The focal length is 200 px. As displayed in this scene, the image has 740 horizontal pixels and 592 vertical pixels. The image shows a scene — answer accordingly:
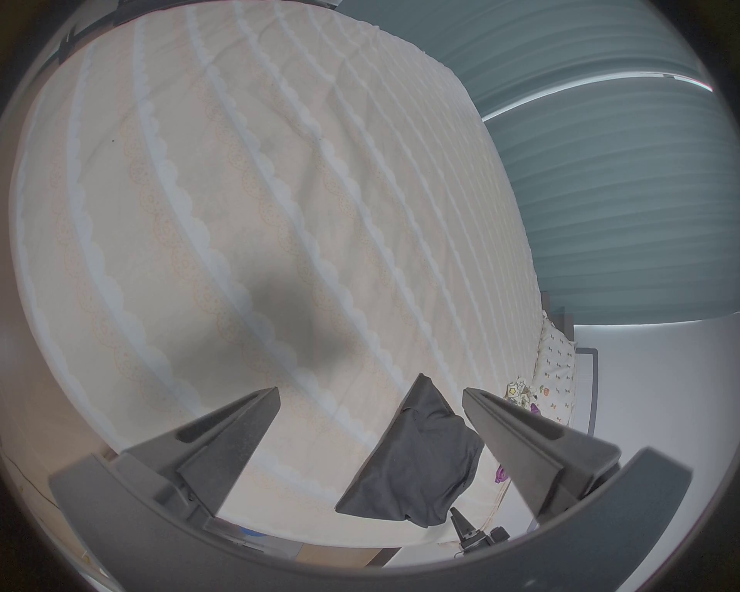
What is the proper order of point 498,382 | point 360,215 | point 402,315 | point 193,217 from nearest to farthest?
point 193,217
point 360,215
point 402,315
point 498,382

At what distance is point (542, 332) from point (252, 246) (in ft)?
5.333

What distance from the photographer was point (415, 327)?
0.250 meters

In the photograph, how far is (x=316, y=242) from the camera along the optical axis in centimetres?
17.1

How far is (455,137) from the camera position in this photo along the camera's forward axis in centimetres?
41.2

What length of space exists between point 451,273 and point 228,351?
0.317 m

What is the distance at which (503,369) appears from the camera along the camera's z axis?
505mm

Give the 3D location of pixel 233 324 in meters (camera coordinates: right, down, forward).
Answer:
(-0.098, 0.020, 0.126)

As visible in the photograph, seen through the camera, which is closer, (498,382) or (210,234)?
(210,234)

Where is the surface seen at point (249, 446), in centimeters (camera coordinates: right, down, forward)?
(-5.1, 6.4, 6.4)

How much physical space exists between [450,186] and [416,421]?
0.405 metres

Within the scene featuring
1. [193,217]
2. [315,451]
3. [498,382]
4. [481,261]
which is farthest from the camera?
[498,382]

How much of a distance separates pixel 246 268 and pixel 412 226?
207 mm

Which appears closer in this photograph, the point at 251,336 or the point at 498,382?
the point at 251,336

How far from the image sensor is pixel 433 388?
25.5 cm

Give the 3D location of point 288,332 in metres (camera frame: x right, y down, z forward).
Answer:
(-0.065, 0.028, 0.152)

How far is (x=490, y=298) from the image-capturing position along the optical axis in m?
0.434

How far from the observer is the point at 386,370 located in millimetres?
216

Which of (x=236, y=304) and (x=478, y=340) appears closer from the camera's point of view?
(x=236, y=304)

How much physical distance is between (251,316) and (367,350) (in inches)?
4.53

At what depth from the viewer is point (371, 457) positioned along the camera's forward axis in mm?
192

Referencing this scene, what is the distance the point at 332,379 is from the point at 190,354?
118mm

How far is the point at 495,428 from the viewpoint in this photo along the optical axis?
60mm
